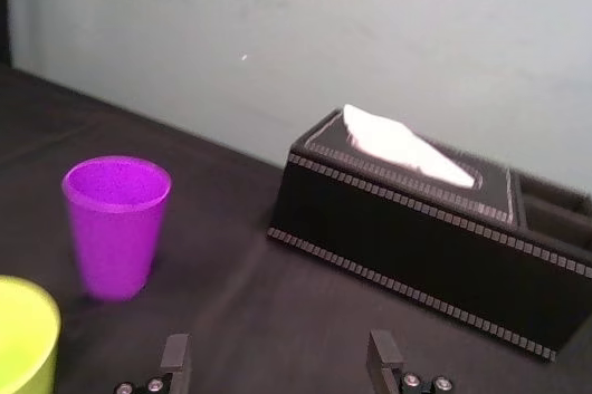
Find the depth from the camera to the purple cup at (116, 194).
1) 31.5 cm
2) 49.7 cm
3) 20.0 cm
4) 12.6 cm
1
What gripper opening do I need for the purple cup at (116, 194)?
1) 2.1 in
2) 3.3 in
1
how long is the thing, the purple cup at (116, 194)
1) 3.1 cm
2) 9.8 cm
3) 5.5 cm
2
